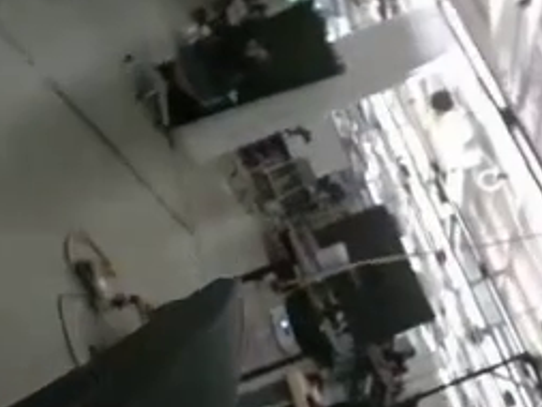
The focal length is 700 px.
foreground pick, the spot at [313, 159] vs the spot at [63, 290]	The spot at [63, 290]
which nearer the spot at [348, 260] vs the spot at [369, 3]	The spot at [348, 260]
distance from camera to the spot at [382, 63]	524 cm
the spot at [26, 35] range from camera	379 cm
